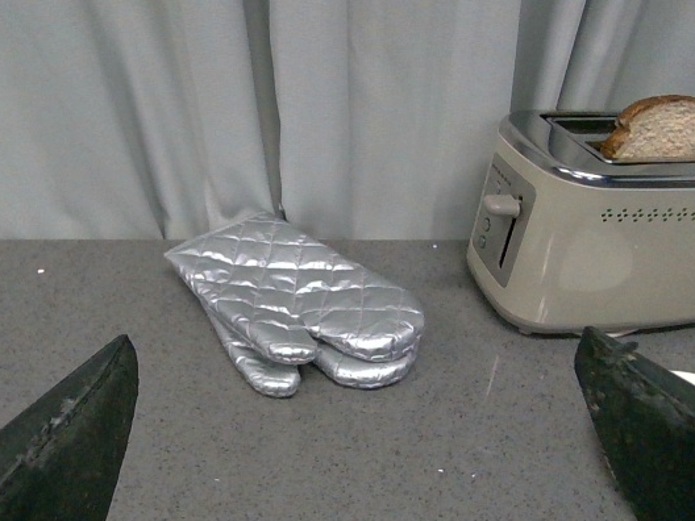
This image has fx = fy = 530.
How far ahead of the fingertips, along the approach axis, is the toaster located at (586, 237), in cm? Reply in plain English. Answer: The toaster located at (586, 237): 31.7 centimeters.
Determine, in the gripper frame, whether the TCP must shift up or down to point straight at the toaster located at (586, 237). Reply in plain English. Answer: Go down.
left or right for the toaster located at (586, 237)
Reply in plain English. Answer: Should be right.
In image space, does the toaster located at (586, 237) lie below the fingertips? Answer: No.
